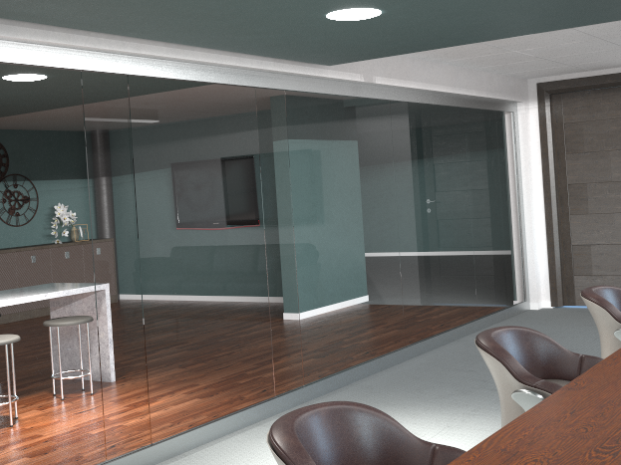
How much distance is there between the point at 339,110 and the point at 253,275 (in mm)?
1396

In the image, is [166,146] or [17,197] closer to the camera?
[166,146]

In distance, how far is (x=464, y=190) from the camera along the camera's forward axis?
7299 millimetres

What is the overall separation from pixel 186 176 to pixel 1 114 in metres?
3.17

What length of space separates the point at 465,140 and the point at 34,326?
203 inches

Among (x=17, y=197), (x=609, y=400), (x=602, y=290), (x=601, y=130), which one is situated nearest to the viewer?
(x=609, y=400)

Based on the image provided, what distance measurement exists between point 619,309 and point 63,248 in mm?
8084

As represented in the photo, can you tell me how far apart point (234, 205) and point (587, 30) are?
264 cm

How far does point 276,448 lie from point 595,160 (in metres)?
6.86

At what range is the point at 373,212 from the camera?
6088 mm

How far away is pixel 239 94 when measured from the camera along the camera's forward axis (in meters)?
4.94

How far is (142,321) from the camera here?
4.31 m

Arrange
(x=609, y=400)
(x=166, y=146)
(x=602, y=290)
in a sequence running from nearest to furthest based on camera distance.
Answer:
(x=609, y=400)
(x=602, y=290)
(x=166, y=146)

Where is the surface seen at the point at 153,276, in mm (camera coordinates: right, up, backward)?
(-768, -212, -4358)

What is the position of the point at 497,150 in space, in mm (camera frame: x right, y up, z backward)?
(1693, 739, -7912)

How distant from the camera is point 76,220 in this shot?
1117cm

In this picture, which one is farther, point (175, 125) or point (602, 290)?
point (175, 125)

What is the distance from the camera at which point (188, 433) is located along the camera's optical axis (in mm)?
4517

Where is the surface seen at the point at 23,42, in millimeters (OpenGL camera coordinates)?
(-1212, 805, -3735)

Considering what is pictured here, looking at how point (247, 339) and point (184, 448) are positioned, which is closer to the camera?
point (184, 448)

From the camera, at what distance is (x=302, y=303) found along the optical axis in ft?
17.6

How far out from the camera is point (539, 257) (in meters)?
8.41

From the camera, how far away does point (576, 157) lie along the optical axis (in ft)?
26.8
